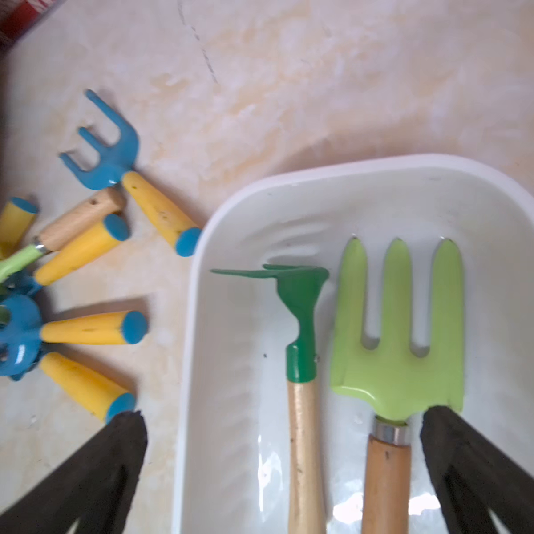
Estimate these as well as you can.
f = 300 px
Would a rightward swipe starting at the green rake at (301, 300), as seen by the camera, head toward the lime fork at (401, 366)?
yes
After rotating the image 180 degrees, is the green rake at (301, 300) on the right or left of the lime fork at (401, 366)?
right
